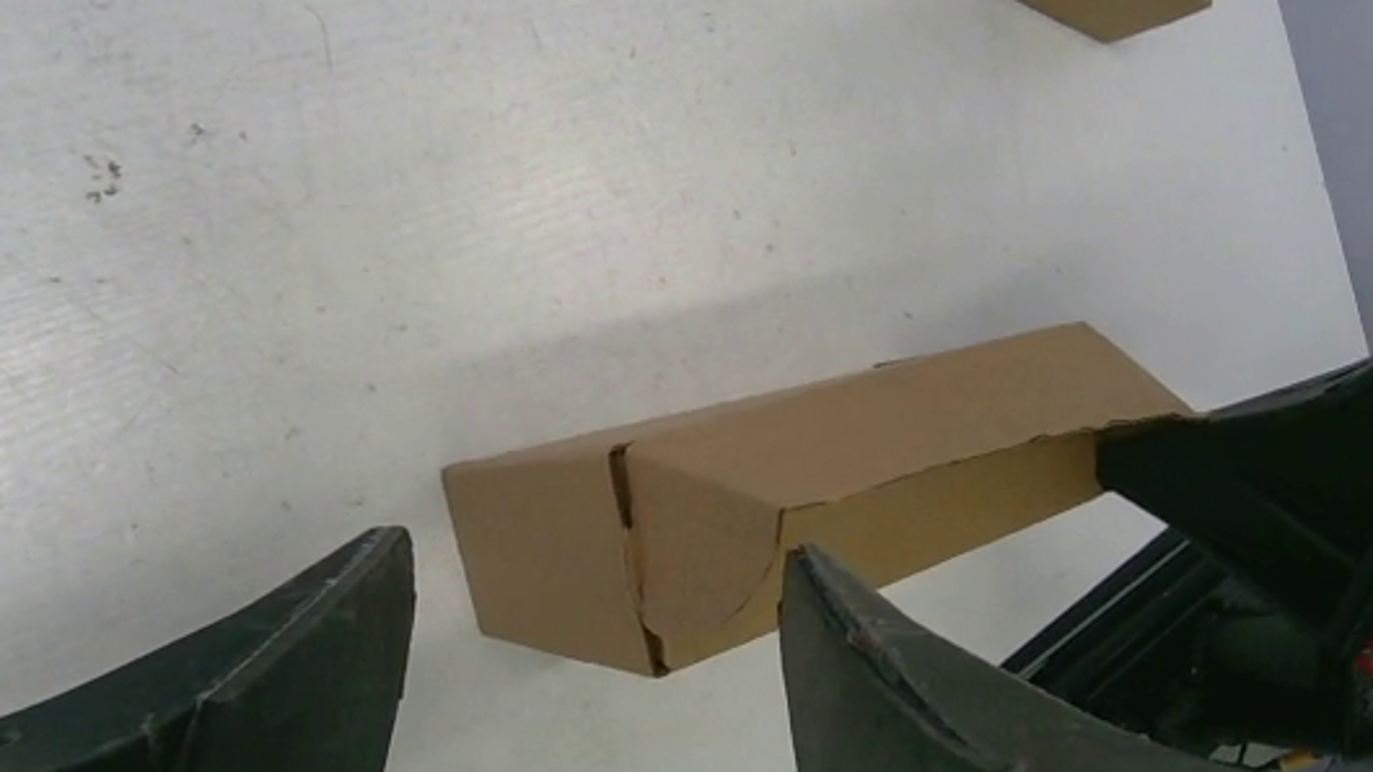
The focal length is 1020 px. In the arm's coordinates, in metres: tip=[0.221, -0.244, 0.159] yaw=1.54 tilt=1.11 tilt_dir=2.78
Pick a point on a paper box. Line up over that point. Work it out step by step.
Paper box: at (840, 470)
Spot straight below the gripper: (318, 560)
Offset right in the image ≈ 0.067 m
Offset up in the image ≈ 0.018 m
Image right, in the arm's axes = (cos(yaw), sin(yaw)) = (cos(1.54), sin(1.54)) = (0.031, 1.000)
Image up, in the arm's axes = (-sin(yaw), cos(yaw)) = (-1.000, 0.031)
Move = offset right × image right + offset up × image up = 0.067 × (0.031, 1.000) + 0.018 × (-1.000, 0.031) = (-0.016, 0.068) m
Goal = tip + move = (0.221, -0.244) + (-0.016, 0.068) = (0.205, -0.176) m
Distance to move = √((-0.016)² + 0.068²) = 0.070 m
Lined up before the move (within 0.02 m)? 0.070 ≥ 0.02, so no
